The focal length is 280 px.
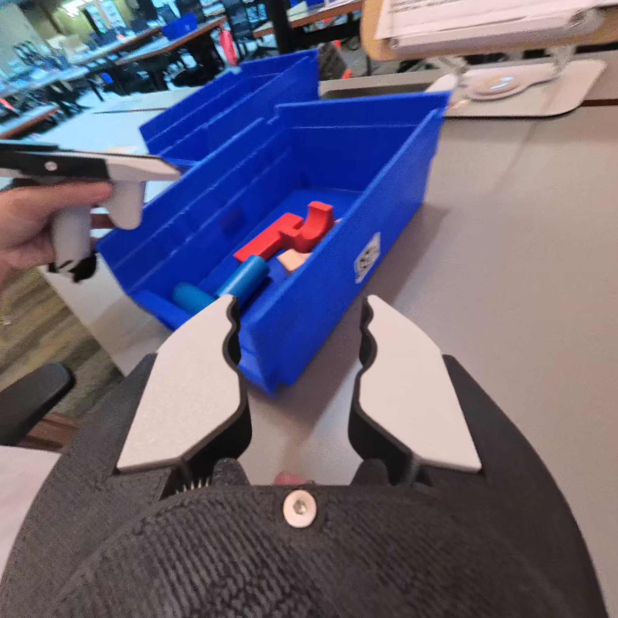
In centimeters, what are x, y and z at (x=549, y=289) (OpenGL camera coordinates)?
(19.0, 1.5, -22.9)

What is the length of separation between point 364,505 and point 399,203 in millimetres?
257

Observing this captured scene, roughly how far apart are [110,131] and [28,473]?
3.739 ft

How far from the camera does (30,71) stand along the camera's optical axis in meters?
4.280

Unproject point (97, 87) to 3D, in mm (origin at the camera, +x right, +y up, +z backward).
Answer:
(-3156, 3293, -4110)

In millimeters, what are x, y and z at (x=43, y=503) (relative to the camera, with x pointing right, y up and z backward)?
(-51, -37, -52)

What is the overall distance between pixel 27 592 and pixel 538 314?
284 mm

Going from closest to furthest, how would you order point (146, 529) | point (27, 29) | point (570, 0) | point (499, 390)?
point (146, 529), point (499, 390), point (570, 0), point (27, 29)

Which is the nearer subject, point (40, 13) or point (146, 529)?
point (146, 529)

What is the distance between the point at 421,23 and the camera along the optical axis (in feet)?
1.193

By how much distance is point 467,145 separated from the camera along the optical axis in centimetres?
38.2

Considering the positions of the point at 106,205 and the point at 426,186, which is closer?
the point at 106,205

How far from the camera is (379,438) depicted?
6.8 cm

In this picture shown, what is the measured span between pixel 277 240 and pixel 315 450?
0.229 meters

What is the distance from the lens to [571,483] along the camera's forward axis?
0.157m

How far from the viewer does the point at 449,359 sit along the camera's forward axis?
90 mm

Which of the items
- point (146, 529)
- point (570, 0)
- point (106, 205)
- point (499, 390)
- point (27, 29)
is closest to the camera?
point (146, 529)

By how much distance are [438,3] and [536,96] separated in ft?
0.603

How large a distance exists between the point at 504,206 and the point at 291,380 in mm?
279

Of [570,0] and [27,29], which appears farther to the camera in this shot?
[27,29]

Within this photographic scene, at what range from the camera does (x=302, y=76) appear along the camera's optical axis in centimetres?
49.5

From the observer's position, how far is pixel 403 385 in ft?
0.262

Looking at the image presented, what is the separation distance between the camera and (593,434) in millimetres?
168
